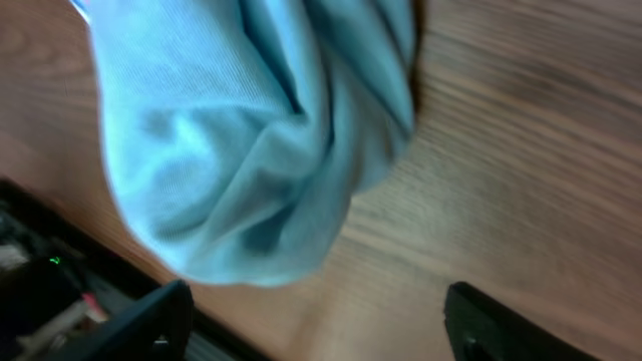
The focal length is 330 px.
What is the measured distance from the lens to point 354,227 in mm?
188

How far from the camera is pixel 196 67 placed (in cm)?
9.9

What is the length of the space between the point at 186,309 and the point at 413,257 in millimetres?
127

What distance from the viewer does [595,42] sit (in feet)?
0.356

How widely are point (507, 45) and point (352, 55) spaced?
57mm

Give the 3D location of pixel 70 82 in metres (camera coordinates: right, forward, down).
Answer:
(-0.187, 0.243, -0.073)

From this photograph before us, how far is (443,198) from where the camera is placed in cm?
15.7

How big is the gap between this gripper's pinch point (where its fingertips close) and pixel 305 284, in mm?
140

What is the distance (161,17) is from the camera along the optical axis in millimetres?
94

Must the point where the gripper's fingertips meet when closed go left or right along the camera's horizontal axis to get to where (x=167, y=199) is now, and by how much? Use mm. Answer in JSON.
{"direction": "left", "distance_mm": 50}

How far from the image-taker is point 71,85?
0.801 feet

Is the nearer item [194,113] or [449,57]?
[194,113]

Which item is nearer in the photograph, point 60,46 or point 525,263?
point 525,263

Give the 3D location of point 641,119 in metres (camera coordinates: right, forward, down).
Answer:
(0.113, 0.113, -0.021)

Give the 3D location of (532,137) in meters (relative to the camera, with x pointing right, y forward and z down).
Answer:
(0.086, 0.129, -0.017)

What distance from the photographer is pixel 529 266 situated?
154 millimetres

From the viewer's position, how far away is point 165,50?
0.320 feet

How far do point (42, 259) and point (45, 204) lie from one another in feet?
0.255

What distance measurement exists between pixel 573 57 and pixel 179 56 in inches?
5.21

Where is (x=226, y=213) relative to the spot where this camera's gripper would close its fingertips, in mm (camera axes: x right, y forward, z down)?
(-29, 10, -24)

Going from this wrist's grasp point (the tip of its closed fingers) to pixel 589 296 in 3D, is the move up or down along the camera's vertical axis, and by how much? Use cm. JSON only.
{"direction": "down", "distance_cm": 1.9}

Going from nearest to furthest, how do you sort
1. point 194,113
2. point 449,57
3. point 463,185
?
point 194,113
point 449,57
point 463,185

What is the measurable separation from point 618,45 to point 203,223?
149 millimetres

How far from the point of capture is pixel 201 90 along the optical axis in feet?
0.332

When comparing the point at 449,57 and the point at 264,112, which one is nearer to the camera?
the point at 264,112

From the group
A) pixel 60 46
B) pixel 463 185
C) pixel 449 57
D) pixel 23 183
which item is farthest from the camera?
pixel 23 183
